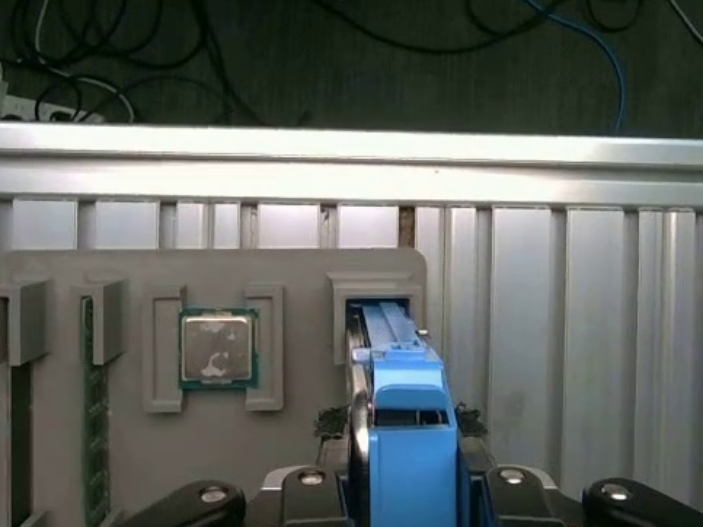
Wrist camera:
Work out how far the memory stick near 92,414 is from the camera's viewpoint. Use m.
About 0.256m.

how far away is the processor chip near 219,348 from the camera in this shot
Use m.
About 0.266m from the camera.

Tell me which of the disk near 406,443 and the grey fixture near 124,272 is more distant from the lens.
The farther one is the grey fixture.

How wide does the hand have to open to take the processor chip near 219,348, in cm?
I'd say 3.5cm.

